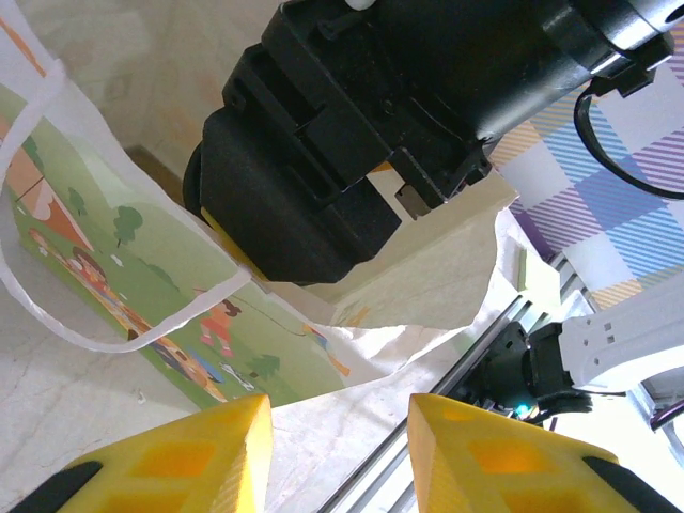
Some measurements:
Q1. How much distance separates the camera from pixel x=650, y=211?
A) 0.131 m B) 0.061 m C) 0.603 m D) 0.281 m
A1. C

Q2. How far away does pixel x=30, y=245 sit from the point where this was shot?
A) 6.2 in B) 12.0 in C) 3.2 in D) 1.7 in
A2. B

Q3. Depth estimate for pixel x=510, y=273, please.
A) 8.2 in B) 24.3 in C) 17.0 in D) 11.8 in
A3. B

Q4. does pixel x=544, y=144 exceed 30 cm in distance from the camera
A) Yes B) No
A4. A

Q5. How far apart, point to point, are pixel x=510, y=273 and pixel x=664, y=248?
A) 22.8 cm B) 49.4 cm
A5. A

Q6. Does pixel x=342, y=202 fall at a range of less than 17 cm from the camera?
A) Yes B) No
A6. A

